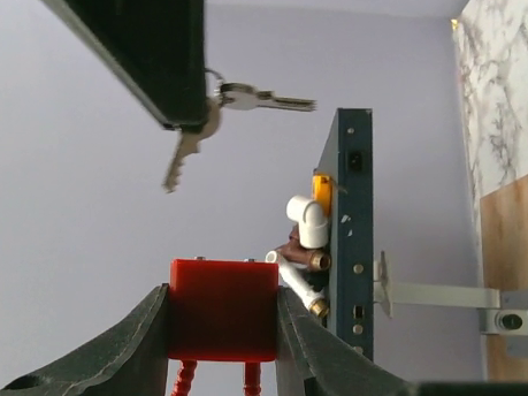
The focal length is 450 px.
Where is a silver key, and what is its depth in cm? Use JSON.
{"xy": [189, 144], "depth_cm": 14.2}
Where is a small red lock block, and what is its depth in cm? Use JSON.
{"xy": [222, 299], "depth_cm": 13.6}
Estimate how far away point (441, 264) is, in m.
0.837
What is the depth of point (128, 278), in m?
0.789
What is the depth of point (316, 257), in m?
0.564
